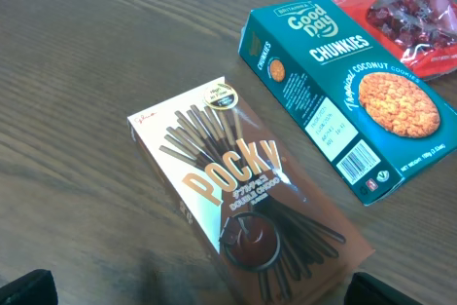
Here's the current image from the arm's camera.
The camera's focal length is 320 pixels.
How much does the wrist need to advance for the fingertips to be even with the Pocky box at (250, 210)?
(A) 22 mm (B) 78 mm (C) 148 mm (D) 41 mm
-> (B) 78 mm
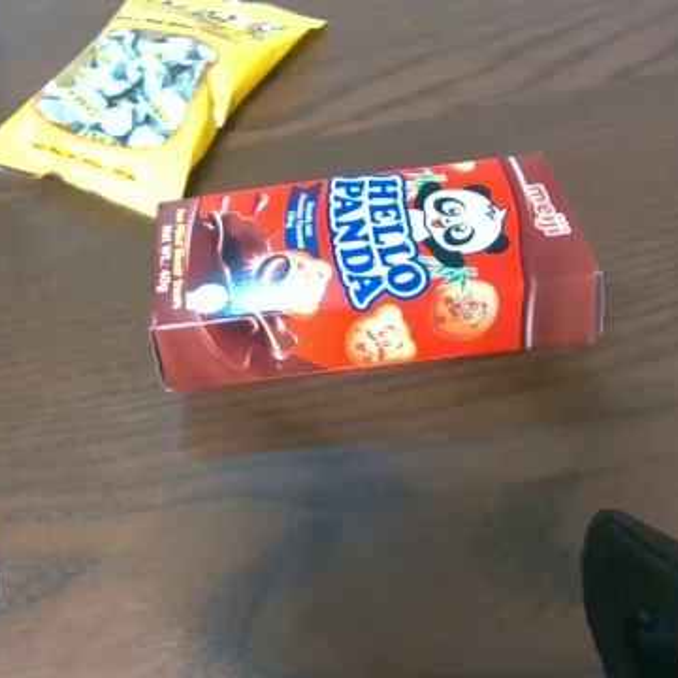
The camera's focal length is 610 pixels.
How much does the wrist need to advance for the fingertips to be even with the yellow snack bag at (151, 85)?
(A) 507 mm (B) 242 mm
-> (B) 242 mm
